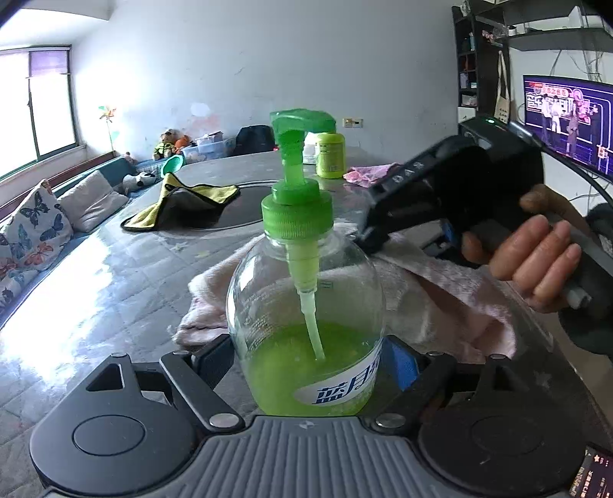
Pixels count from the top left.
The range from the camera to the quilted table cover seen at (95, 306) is 265 millimetres.
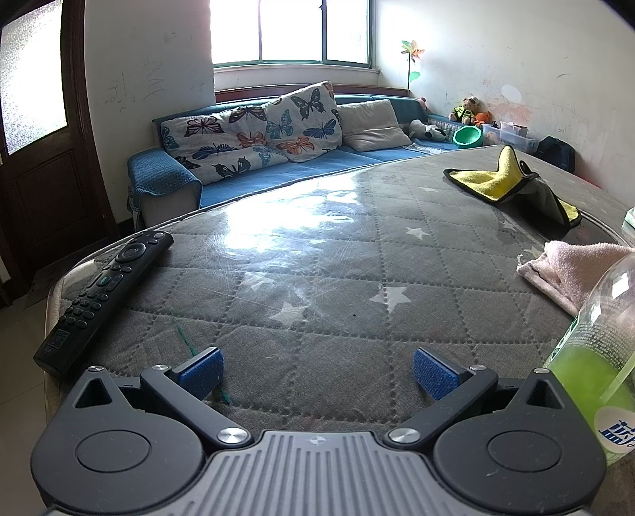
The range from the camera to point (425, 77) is 2357 millimetres.
